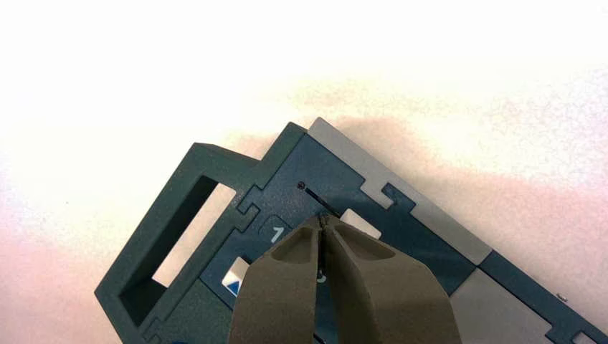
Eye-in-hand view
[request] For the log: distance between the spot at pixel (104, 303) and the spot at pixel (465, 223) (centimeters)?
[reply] 24.5
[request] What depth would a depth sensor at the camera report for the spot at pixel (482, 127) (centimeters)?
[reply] 21.2
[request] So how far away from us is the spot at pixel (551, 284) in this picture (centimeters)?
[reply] 20.4
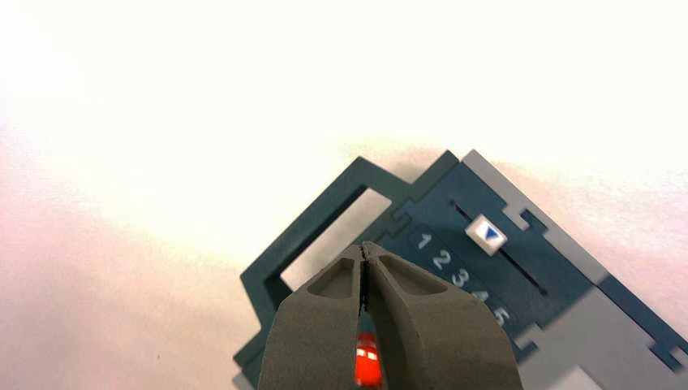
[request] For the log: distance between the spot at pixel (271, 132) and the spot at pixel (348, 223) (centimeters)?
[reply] 11.8
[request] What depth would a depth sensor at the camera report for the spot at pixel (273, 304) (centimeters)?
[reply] 23.4
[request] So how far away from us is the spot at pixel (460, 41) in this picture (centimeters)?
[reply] 30.6
